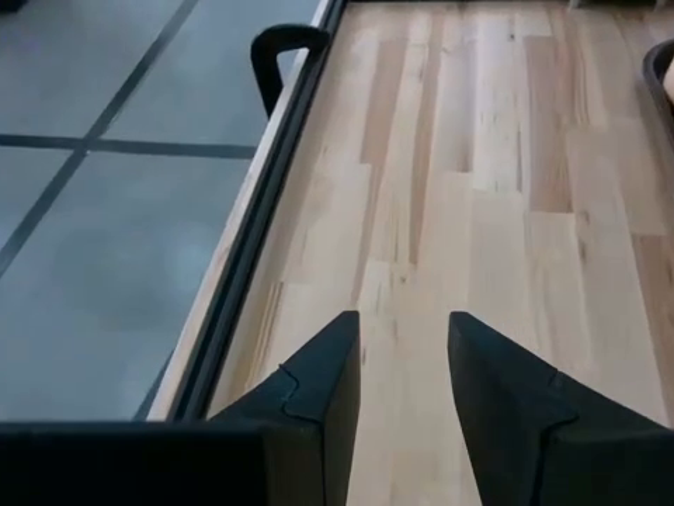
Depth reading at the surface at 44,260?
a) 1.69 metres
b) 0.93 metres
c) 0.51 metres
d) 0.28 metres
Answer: a
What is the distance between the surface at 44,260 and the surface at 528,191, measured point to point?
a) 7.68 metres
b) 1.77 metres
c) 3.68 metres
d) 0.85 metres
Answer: b
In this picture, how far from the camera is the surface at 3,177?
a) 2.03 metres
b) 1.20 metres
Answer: a
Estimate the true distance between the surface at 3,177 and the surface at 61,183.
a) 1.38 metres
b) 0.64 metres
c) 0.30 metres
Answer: c
